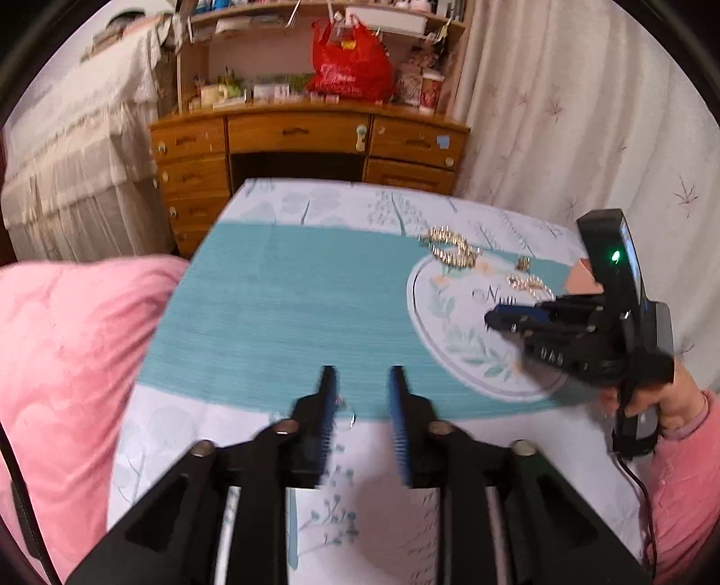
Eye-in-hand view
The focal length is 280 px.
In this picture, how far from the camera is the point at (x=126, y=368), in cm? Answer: roughly 31 cm
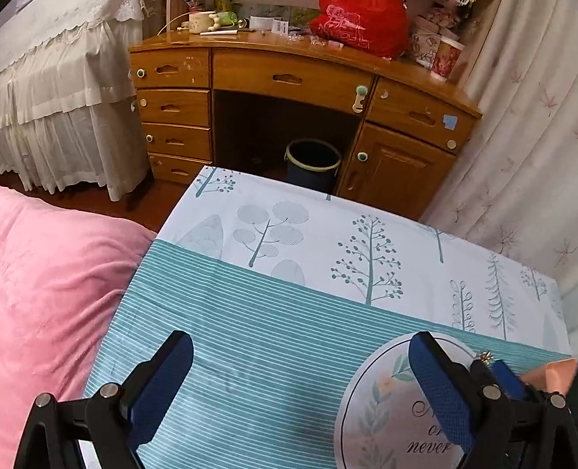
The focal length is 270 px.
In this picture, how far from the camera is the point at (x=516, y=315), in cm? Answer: roughly 28 cm
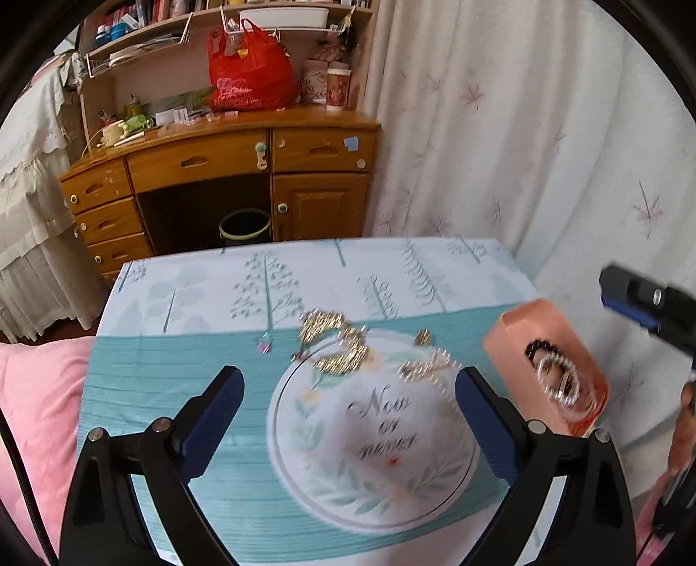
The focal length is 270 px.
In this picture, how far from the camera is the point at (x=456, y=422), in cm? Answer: roughly 23 cm
